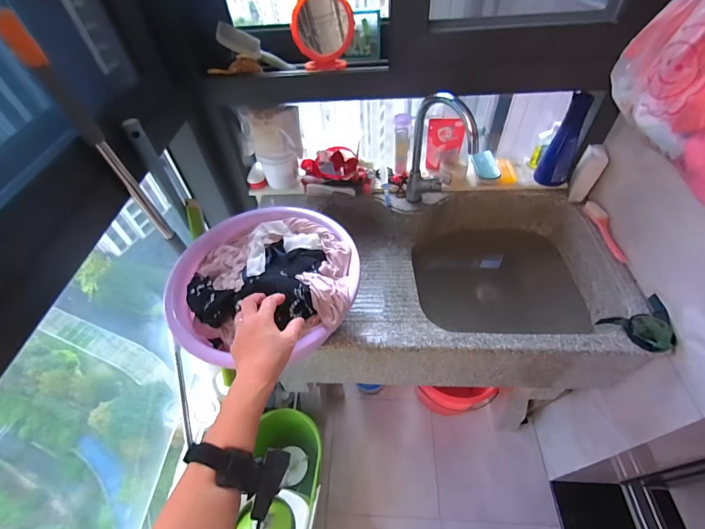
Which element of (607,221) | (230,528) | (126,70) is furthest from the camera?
(607,221)

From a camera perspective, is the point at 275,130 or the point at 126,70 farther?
the point at 275,130

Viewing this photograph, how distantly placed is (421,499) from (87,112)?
4.768 feet

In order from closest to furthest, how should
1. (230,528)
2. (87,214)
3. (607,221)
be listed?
(230,528), (87,214), (607,221)

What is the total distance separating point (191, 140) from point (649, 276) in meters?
1.184

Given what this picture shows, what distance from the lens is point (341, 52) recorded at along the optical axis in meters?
0.853

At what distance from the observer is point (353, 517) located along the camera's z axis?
3.986ft

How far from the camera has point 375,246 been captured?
1.087m

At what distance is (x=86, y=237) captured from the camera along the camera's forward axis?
1.946 ft

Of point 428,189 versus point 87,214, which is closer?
point 87,214

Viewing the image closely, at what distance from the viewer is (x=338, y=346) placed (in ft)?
2.517

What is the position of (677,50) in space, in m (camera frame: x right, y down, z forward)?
(0.456, -0.300, 0.480)

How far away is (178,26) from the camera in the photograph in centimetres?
78.2

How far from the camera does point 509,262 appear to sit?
129.0 cm

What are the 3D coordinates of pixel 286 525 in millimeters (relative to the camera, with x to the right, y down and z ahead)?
(-197, 782, 1026)

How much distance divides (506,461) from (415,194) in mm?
1075

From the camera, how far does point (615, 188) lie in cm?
89.7

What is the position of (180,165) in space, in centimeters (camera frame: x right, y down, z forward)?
(-49.5, -28.4, 98.7)

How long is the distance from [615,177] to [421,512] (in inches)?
48.31

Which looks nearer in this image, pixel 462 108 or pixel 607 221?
pixel 462 108

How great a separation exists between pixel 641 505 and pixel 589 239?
3.206 feet

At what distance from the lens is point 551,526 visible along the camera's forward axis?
1161mm

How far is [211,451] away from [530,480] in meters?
1.328
